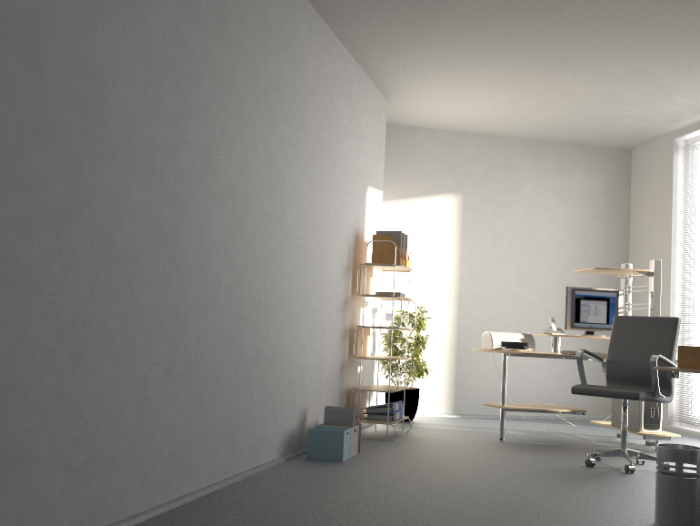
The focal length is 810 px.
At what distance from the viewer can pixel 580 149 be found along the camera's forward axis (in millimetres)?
8780

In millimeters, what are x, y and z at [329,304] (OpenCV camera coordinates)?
(-151, 307, 5974)

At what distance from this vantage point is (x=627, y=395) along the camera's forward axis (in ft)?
17.0

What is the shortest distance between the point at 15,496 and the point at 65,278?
2.47 ft

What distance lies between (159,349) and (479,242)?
542cm

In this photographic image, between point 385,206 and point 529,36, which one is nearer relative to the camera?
point 529,36

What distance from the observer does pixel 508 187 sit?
28.2ft

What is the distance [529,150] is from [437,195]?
1.16 meters

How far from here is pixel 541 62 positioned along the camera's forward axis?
246 inches

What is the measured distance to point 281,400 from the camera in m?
5.05

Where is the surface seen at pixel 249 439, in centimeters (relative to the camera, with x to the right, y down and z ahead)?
(-57, 100, 457)

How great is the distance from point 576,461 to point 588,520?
1888mm

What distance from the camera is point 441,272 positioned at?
27.5 feet

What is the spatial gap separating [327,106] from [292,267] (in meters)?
1.32

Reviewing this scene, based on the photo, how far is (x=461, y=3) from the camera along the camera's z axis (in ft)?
17.2

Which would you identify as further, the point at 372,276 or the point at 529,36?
the point at 372,276

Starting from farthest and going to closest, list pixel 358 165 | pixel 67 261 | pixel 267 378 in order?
pixel 358 165 → pixel 267 378 → pixel 67 261

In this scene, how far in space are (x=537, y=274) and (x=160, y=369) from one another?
5.76m

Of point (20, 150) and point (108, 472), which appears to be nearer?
point (20, 150)

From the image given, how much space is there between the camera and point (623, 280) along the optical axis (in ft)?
23.8

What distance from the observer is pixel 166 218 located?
3603 mm

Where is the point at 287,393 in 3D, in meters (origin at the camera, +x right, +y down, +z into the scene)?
(-0.40, 0.83, 5.16)

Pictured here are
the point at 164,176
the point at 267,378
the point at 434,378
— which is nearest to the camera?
the point at 164,176
